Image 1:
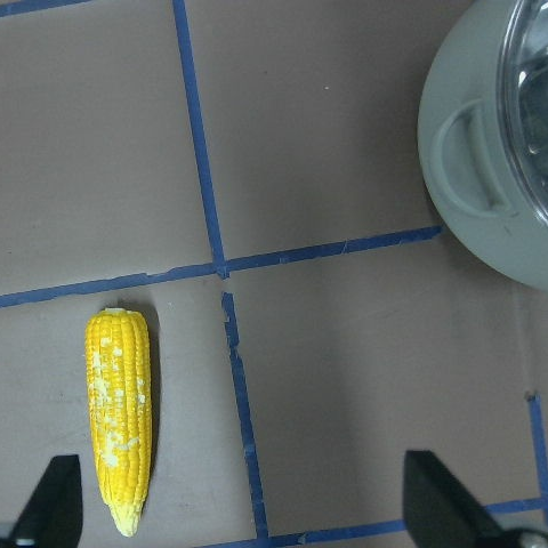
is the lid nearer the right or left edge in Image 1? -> Right
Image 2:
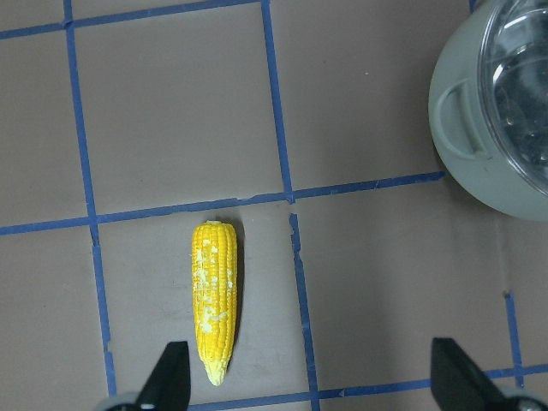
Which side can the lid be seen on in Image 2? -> Right
